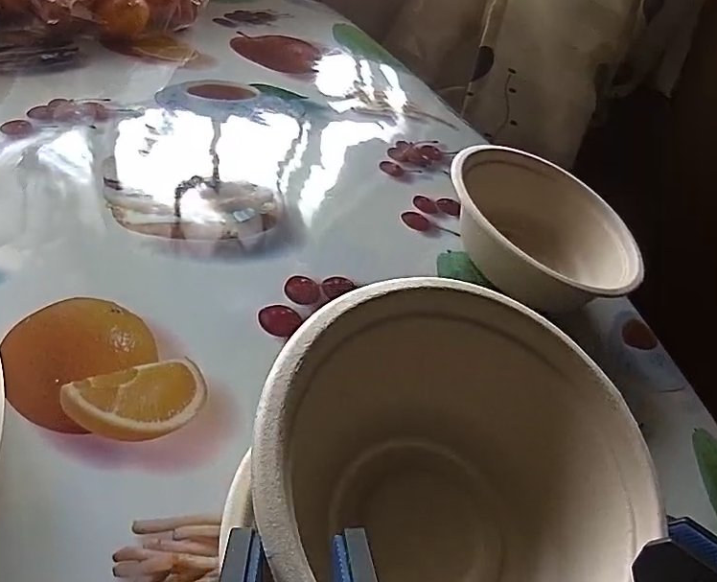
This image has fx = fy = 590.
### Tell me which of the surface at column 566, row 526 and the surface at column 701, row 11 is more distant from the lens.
the surface at column 701, row 11

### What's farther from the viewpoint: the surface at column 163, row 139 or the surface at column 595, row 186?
the surface at column 595, row 186

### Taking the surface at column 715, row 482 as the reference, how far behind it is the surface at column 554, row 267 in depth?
about 2.8 inches

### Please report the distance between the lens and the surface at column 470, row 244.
about 13.3 inches

